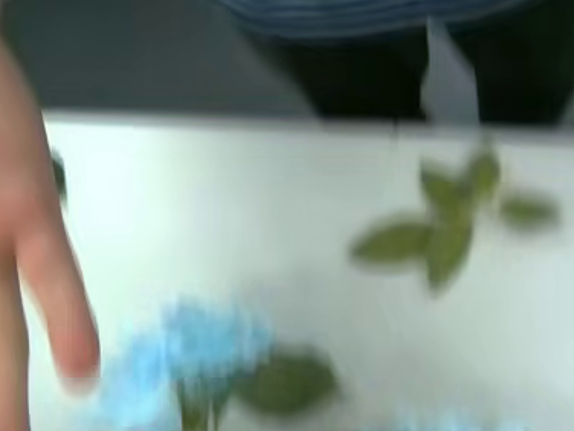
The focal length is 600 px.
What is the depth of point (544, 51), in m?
0.684
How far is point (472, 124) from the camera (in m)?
1.280
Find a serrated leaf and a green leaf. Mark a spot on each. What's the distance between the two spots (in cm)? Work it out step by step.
Serrated leaf: at (518, 210), depth ≈ 44.9 cm
Green leaf: at (284, 382), depth ≈ 46.6 cm
Offset in the image plane ≈ 21.9 cm
Depth offset = 46.6 - 44.9 = 1.7 cm
Total distance = √(offset in the image plane² + depth offset²) = √(21.9² + 1.7²) = 22.0 cm
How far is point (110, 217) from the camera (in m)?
0.622
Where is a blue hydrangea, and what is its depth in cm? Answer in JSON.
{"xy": [139, 393], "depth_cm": 39.1}
